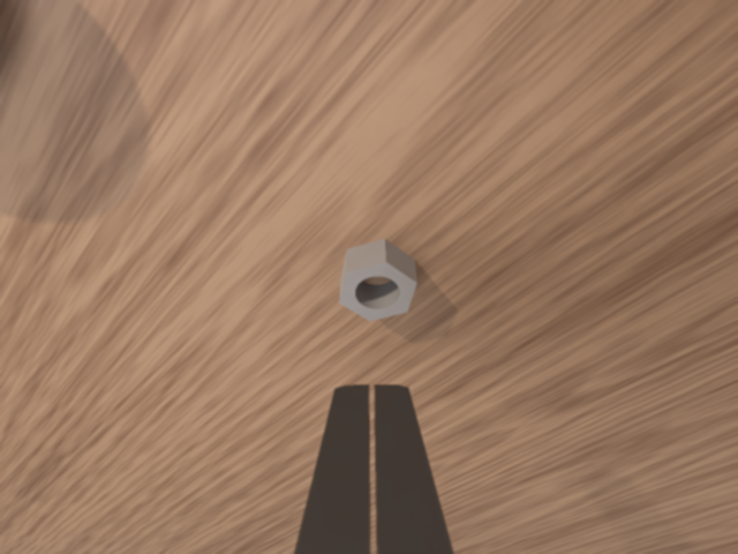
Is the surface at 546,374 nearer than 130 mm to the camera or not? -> no
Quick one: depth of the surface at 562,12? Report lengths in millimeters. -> Around 129 mm.
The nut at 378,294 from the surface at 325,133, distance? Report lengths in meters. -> approx 0.065 m
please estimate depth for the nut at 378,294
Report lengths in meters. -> Around 0.188 m.
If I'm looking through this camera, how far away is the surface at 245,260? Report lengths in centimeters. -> Roughly 18.5 cm.
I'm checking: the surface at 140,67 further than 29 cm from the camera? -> no
